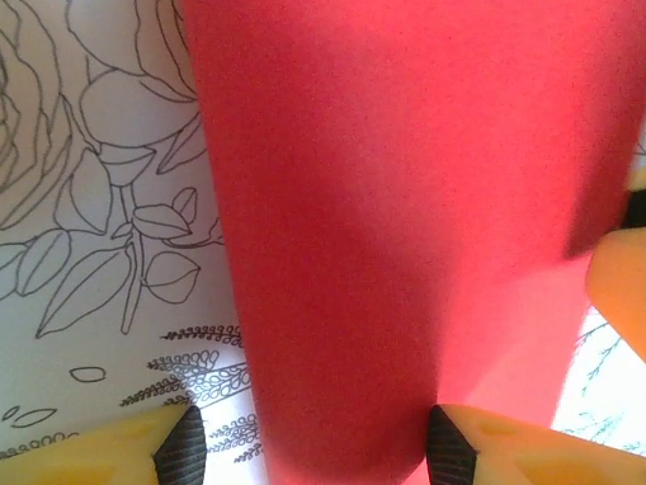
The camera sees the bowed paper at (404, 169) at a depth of 0.083 m.
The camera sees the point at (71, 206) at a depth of 0.069 m.
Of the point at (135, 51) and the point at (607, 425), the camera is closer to the point at (135, 51).
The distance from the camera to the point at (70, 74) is 0.064 m.
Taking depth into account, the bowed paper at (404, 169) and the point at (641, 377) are 0.180 m apart.
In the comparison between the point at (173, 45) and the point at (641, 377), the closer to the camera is the point at (173, 45).
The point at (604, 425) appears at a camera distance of 0.201 m.
